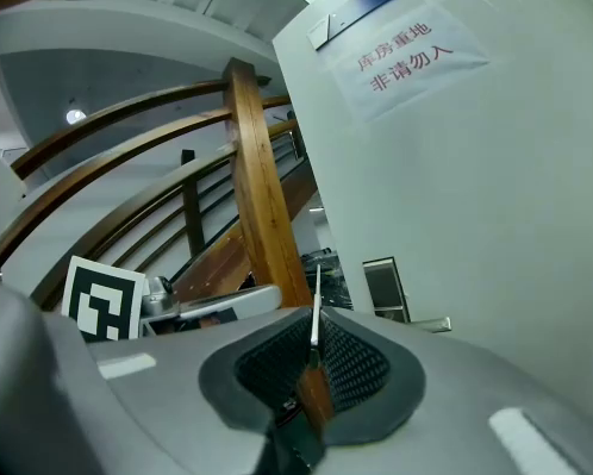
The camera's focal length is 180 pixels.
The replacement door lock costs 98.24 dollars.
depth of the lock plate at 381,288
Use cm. about 34.8 cm
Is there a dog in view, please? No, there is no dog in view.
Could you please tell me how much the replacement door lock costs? 98.24 dollars
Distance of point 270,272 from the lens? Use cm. about 65.6 cm
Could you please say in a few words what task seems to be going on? Operating a door
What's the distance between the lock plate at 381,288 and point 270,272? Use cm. about 41.0 cm
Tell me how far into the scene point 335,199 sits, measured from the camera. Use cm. about 40.5 cm
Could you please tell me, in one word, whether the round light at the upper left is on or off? On
